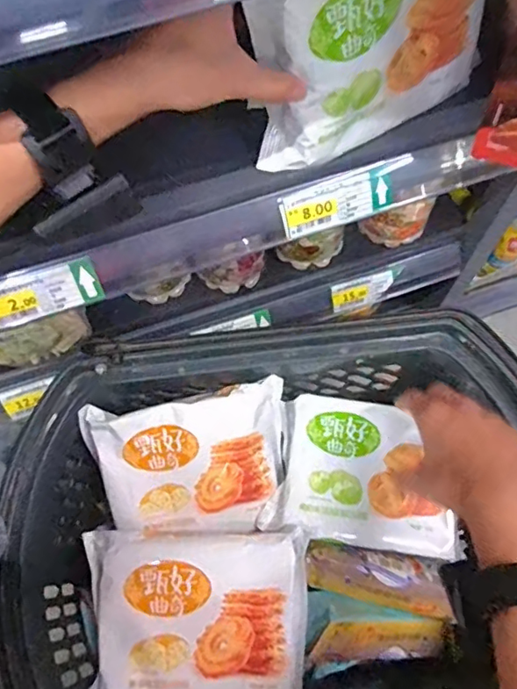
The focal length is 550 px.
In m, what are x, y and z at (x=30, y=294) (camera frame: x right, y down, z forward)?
(-0.180, -0.039, 0.431)

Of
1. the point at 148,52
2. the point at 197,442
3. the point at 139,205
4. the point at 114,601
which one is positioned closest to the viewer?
the point at 148,52

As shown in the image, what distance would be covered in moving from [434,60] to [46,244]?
1.094 ft

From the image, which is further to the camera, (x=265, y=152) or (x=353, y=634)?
(x=353, y=634)

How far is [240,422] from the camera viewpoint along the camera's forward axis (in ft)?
1.752

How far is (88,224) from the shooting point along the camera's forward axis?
420 mm

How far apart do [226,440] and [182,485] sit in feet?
0.222

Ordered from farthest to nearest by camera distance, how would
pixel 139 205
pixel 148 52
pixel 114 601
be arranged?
pixel 114 601
pixel 139 205
pixel 148 52

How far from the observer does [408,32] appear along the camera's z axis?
0.397 m

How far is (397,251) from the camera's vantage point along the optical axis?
645 millimetres

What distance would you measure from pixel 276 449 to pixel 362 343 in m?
0.135

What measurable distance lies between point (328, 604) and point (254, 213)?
373 mm

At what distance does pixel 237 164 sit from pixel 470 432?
27.9 cm

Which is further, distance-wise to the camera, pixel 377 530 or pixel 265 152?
pixel 377 530

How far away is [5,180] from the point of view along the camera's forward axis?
312 mm

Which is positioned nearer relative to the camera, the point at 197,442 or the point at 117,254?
the point at 117,254

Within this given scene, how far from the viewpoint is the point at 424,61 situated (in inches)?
16.73

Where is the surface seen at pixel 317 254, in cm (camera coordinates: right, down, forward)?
(6.5, -10.0, 60.9)

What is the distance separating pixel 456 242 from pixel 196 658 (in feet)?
1.690

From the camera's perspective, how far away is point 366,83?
40.6 cm

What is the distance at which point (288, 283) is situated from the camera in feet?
2.074

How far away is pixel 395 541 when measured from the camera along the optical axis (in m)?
0.532

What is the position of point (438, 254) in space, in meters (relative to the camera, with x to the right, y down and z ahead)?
(0.213, -0.106, 0.650)
